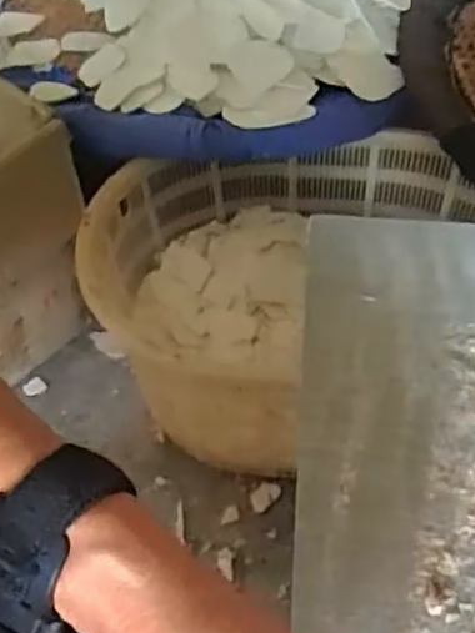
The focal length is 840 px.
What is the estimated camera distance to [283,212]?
1.24 meters

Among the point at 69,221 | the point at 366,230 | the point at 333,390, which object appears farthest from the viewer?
the point at 69,221

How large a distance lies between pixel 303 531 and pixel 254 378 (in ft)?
1.48

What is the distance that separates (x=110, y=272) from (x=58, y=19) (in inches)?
28.56

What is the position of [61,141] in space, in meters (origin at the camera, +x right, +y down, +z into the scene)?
(-0.232, -0.232, 1.086)

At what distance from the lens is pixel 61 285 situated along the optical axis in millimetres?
1174

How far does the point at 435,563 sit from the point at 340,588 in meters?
0.05

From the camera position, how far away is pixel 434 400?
0.48 meters

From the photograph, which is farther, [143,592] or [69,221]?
[69,221]

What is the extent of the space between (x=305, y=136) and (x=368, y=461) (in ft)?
2.41

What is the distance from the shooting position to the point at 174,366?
0.88m

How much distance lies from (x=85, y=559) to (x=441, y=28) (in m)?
1.16

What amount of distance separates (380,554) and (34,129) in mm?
834

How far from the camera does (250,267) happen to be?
1.16 m

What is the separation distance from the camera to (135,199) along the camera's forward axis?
1.14 metres

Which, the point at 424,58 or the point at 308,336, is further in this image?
the point at 424,58

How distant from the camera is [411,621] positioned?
39.6 centimetres

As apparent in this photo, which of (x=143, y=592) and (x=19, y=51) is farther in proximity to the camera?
(x=19, y=51)

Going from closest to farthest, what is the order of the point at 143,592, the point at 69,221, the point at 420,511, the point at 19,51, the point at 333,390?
the point at 143,592 → the point at 420,511 → the point at 333,390 → the point at 69,221 → the point at 19,51

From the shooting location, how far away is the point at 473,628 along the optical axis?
394mm

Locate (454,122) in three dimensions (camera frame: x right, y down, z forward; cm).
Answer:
(29.0, -26.1, 110.9)

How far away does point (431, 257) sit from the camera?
539mm

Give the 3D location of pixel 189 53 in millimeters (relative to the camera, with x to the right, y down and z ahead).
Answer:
(-71, -388, 1199)
